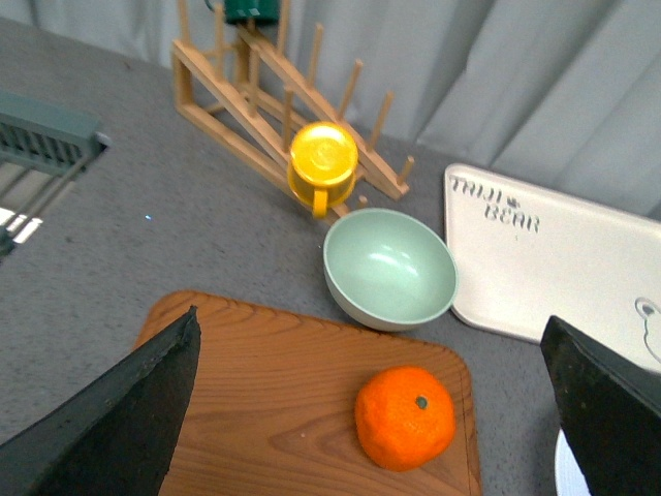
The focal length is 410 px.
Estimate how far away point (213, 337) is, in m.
0.36
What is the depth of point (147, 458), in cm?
7.8
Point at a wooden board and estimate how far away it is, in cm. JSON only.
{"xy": [266, 429], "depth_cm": 32.4}
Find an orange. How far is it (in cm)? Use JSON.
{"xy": [405, 408], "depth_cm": 28.9}
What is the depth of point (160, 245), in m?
0.42
